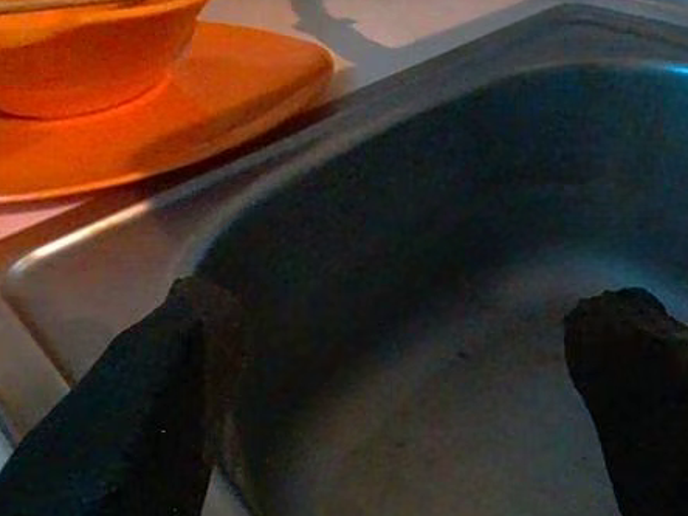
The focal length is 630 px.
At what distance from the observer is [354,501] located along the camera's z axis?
33.1 cm

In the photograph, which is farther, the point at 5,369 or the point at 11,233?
the point at 11,233

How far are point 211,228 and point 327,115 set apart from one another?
98 millimetres

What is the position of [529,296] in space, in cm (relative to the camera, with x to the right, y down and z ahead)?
(12.2, 2.6, 41.0)

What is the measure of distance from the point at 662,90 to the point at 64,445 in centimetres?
36.9

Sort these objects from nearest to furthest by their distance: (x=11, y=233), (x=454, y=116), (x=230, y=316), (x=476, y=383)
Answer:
1. (x=230, y=316)
2. (x=11, y=233)
3. (x=454, y=116)
4. (x=476, y=383)

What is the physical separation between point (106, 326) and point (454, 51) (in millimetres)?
261

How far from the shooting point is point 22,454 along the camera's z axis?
63mm

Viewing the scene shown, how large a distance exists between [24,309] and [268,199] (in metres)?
0.10

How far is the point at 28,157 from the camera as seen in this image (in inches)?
11.12

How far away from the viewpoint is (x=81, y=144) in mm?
290

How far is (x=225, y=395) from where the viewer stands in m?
0.09

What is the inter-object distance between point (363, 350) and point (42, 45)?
0.709 feet

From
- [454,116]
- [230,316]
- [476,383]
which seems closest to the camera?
[230,316]

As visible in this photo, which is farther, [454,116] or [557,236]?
[557,236]

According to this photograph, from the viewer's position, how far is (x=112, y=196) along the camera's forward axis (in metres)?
0.26

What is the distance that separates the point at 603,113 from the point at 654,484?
0.32 meters

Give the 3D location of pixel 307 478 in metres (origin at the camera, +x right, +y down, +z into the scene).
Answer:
(-0.020, 0.117, 0.334)

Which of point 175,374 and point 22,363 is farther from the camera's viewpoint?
point 22,363

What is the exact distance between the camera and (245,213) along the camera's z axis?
0.26m

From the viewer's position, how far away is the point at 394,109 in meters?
0.32

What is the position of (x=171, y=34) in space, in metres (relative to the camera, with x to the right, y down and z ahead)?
(-0.080, -0.103, 0.289)

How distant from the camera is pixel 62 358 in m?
0.19
